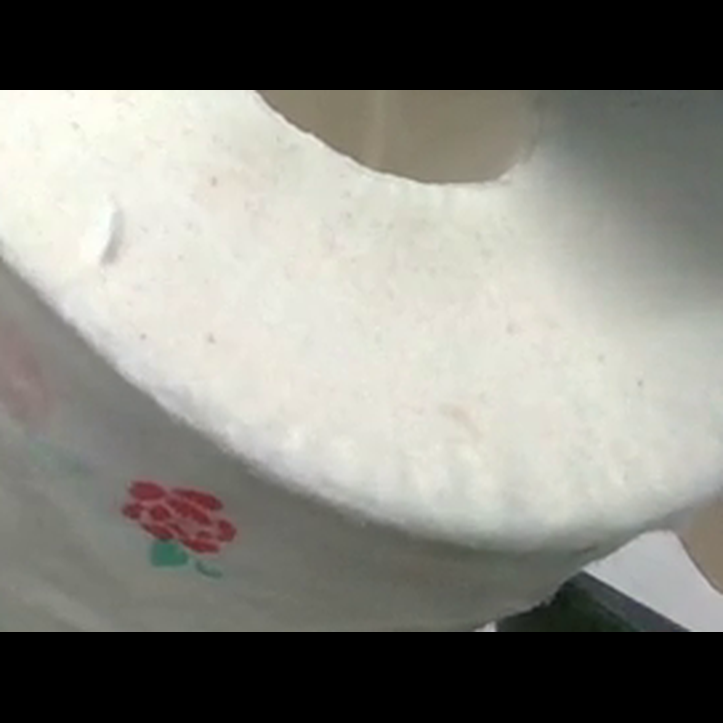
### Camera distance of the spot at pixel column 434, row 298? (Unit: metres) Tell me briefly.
Close to 0.100 m.

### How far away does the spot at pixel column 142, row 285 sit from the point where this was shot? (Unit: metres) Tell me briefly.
0.085 m or so.

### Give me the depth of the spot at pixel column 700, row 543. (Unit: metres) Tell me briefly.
Roughly 0.591 m from the viewpoint.

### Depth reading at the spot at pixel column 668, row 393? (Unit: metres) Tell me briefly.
The depth is 0.108 m.

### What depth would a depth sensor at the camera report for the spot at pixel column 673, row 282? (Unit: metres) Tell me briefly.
I'd say 0.117 m.

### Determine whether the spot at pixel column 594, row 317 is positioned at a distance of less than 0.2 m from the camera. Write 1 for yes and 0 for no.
1

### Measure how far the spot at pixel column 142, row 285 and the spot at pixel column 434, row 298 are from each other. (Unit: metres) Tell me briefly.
Looks like 0.027 m.

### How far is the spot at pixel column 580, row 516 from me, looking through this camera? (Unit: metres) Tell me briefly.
It's about 0.096 m away.

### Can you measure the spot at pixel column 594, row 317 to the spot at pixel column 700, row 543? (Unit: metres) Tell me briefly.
Approximately 0.512 m.

